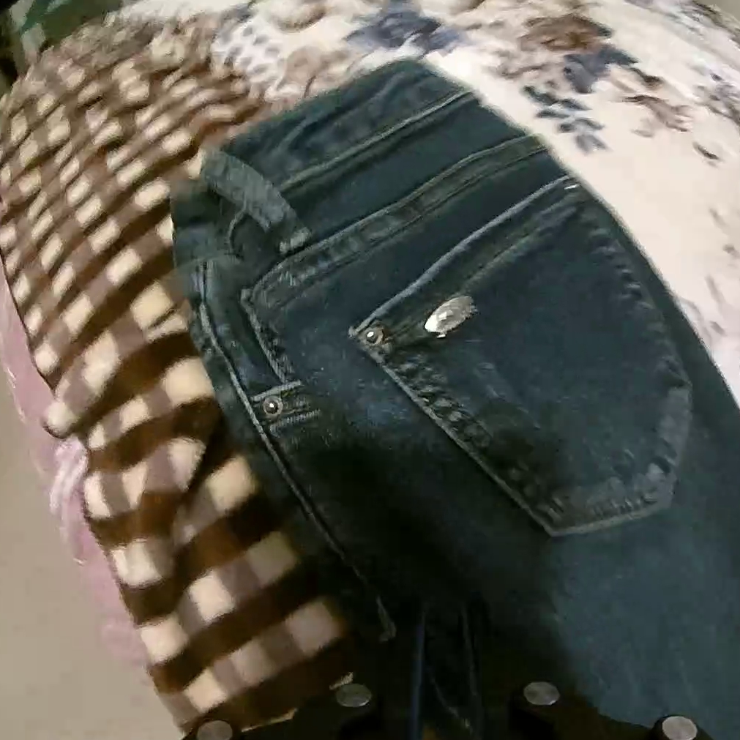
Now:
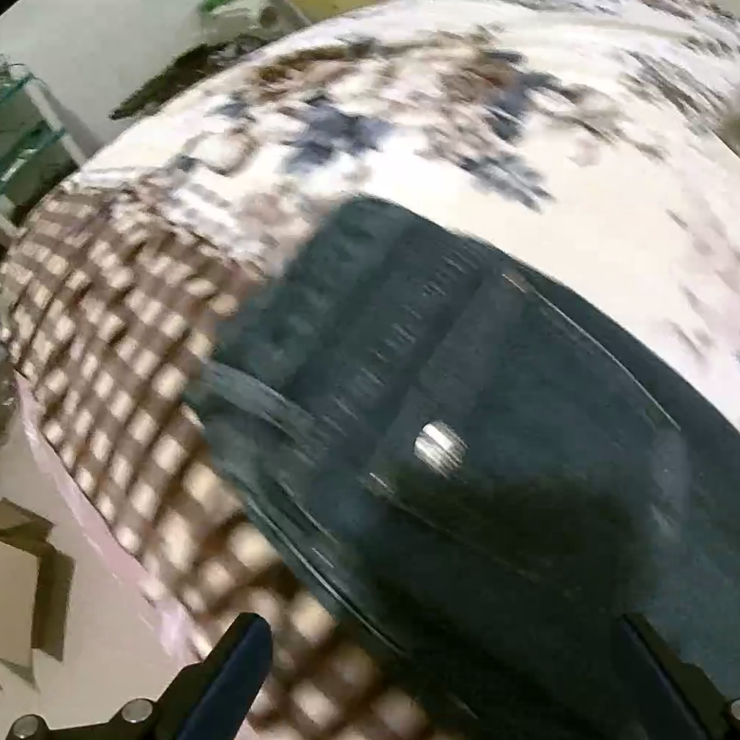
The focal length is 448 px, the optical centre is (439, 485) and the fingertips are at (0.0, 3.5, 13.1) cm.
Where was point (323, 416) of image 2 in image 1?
[324, 239]
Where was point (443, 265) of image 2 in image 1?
[501, 143]
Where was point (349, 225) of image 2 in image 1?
[413, 76]
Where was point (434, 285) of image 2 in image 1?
[486, 157]
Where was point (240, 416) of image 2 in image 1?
[227, 223]
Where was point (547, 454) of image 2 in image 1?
[558, 365]
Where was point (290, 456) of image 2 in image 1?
[272, 278]
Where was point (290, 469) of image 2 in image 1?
[268, 294]
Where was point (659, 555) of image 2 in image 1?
[643, 506]
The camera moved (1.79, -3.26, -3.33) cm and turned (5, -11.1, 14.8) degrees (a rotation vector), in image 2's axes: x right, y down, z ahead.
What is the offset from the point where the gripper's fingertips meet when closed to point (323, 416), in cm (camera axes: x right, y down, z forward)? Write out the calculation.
Same point in image 1: (324, 239)
Lens distortion: too large to triangulate
Depth by eye ≈ 18.2 cm
Right of the camera ≈ -4.9 cm
Down from the camera ≈ -2.9 cm
From the fingertips = (right, down, depth) - fingertips = (-4.9, -2.9, 18.2) - (0.0, 3.5, 13.1) = (-4.9, -6.4, 5.1) cm
Between the fingers? no
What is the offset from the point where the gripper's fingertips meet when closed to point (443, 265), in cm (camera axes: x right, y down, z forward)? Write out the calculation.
Same point in image 1: (501, 143)
Lens distortion: too large to triangulate
Depth by eye ≈ 19.3 cm
Right of the camera ≈ 0.2 cm
Down from the camera ≈ -10.4 cm
From the fingertips = (right, down, depth) - fingertips = (0.2, -10.4, 19.3) - (0.0, 3.5, 13.1) = (0.2, -13.9, 6.2) cm
Between the fingers? no
